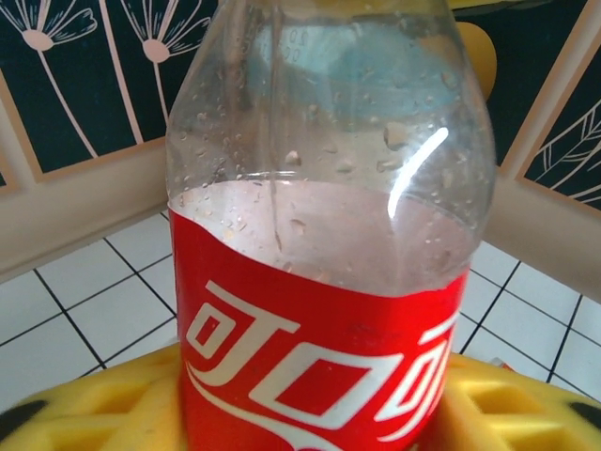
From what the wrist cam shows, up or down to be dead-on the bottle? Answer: Up.
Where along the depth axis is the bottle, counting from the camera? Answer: 63 millimetres.
